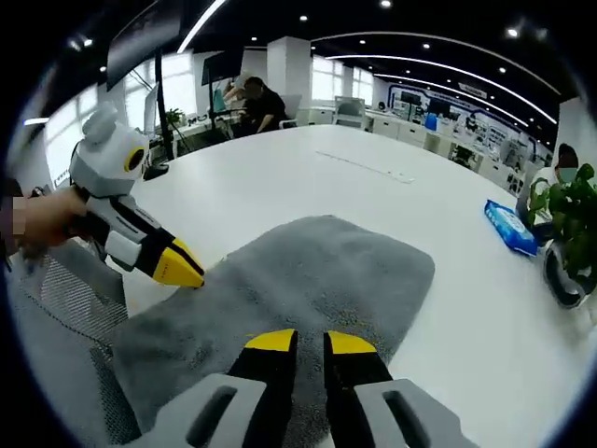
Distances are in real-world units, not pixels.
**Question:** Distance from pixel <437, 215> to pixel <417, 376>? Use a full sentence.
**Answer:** In the real scene, pixel <417, 376> and pixel <437, 215> are separated by 303 millimeters, point to point.

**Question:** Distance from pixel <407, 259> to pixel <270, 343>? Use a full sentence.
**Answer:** In the real scene, pixel <270, 343> and pixel <407, 259> are separated by 181 millimeters, point to point.

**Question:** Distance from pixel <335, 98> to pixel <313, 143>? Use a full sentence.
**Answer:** In the real scene, pixel <313, 143> and pixel <335, 98> are separated by 2267 millimeters, point to point.

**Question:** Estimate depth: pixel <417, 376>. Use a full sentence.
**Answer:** The distance between the lens and pixel <417, 376> is 118 millimeters.

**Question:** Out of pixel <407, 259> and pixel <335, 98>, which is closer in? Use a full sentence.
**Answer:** Of pixel <407, 259> and pixel <335, 98>, the one in front from the camera's view is pixel <407, 259>.

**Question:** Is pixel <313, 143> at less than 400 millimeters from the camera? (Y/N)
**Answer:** N

